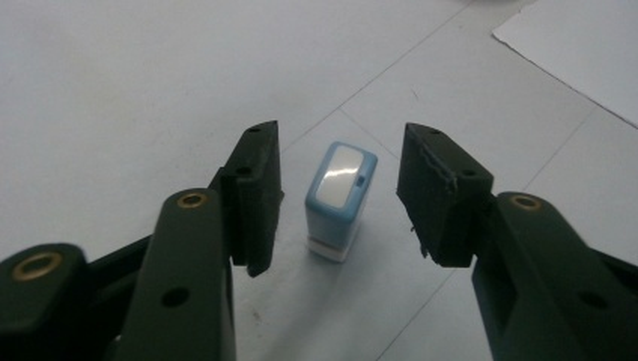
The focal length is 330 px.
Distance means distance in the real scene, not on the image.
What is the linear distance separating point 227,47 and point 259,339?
152 mm

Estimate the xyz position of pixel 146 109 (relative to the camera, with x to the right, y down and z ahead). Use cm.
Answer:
(-9.0, -3.7, 16.9)

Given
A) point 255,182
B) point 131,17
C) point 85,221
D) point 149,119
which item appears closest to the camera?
point 255,182

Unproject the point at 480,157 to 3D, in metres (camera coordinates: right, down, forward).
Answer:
(0.077, -0.011, 0.155)

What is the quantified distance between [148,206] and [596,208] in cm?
20.1

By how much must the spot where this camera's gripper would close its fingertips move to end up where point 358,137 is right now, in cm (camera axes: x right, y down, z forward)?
(1.5, -1.6, 5.2)

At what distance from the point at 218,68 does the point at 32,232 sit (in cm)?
11.7

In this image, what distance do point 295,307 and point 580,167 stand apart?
14.5cm

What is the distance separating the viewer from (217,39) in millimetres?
188

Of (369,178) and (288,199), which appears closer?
(369,178)

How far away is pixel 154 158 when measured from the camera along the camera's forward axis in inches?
6.18

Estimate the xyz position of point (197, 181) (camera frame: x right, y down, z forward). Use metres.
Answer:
(-0.056, 0.000, 0.152)

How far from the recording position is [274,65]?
0.18 meters

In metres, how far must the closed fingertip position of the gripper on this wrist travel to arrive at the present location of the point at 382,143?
0.06

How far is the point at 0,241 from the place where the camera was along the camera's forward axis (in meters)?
0.14

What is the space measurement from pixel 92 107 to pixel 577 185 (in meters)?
0.24

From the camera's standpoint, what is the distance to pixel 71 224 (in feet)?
0.47

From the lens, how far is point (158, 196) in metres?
0.15

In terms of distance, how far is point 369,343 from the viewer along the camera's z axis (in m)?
0.12

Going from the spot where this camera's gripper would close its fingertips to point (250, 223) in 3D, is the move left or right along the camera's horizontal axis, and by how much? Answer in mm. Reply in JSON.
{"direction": "left", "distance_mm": 22}

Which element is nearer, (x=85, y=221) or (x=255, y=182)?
(x=255, y=182)

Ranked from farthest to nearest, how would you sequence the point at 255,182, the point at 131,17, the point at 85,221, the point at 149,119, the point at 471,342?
the point at 131,17, the point at 149,119, the point at 85,221, the point at 471,342, the point at 255,182

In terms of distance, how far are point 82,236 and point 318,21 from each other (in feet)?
0.54

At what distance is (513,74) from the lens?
175 mm

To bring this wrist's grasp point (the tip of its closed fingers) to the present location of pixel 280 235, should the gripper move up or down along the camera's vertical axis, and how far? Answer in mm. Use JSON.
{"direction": "down", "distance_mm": 28}

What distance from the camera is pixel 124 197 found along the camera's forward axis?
14.9cm

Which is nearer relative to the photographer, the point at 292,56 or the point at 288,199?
the point at 288,199
